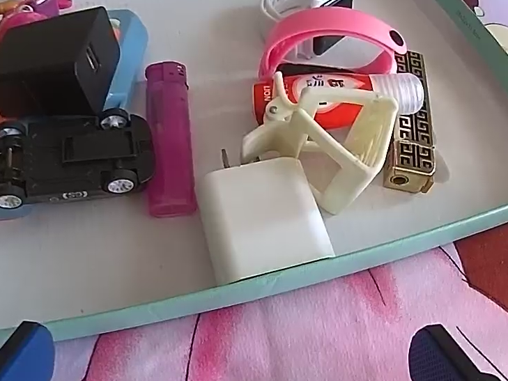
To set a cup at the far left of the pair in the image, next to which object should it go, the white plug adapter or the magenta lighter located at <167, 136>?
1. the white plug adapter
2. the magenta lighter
2
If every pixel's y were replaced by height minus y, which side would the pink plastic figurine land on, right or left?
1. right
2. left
2
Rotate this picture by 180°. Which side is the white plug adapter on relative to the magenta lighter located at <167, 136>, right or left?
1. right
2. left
2
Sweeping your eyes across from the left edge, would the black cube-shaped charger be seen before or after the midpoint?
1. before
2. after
1
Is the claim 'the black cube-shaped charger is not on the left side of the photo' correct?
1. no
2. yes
1
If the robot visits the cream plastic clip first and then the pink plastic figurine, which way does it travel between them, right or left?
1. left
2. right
1
